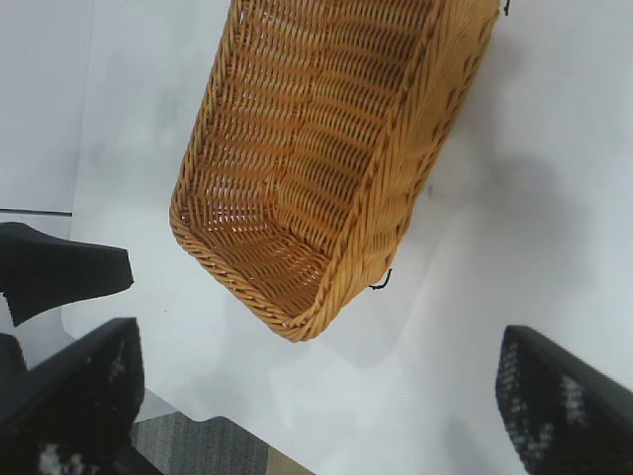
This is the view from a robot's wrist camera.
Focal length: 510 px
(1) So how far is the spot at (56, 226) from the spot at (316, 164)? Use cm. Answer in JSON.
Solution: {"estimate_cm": 49.6}
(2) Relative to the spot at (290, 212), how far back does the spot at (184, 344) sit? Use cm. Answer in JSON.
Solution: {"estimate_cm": 12.2}
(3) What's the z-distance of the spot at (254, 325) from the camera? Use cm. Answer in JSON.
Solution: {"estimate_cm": 48.5}
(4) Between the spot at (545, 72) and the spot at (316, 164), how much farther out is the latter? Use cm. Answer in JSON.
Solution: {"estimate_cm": 10.9}
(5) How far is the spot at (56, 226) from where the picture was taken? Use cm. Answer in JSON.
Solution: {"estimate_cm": 74.1}
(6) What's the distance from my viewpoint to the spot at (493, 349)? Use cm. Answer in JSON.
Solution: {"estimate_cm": 32.7}
